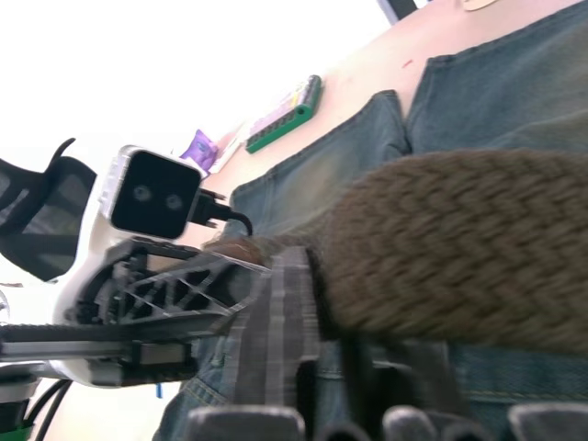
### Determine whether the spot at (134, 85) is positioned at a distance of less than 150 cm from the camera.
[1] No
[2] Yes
2

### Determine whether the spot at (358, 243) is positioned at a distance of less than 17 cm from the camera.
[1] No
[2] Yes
2

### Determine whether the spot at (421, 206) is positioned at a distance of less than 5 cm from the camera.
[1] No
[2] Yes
1

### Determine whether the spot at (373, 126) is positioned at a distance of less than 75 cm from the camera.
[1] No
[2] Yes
2

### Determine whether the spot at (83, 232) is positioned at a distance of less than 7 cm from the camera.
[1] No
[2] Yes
1

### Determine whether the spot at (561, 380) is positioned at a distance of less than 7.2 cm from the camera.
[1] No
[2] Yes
1

